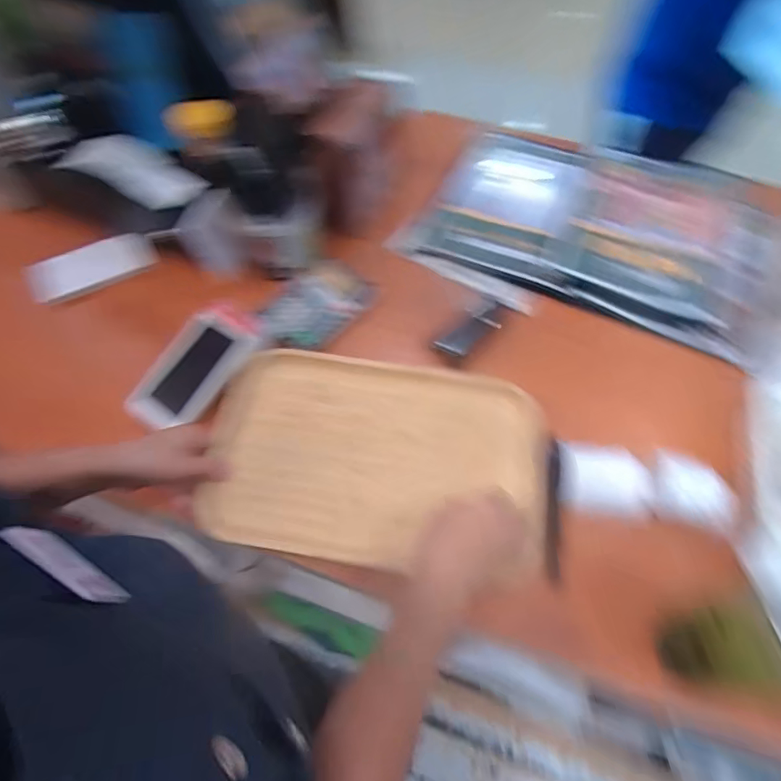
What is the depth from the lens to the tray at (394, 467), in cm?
55.0
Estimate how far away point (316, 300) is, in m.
0.64
